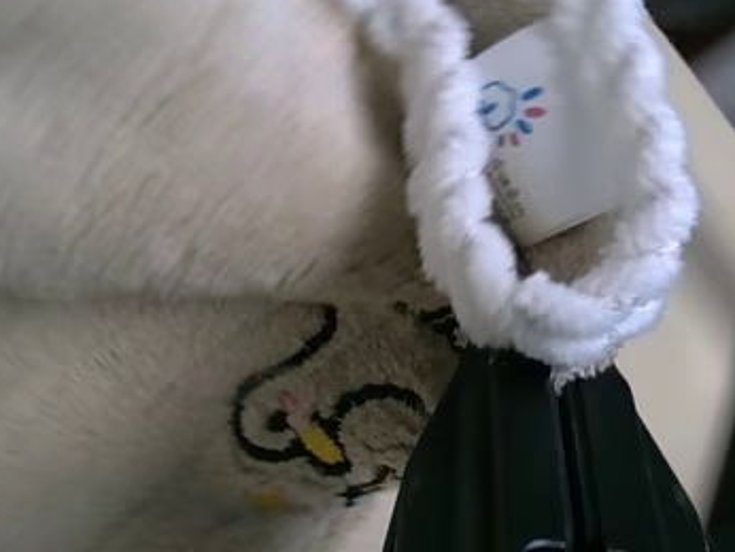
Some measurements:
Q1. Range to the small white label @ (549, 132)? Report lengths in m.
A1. Estimated at 0.179 metres.

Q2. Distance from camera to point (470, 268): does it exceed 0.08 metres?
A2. yes

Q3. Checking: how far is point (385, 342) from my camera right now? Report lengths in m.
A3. Its depth is about 0.198 metres.

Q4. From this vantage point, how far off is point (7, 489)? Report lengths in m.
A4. Approximately 0.181 metres.

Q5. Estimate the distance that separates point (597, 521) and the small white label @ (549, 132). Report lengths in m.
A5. It comes to 0.091 metres.

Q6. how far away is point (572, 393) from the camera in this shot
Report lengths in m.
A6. 0.141 metres.

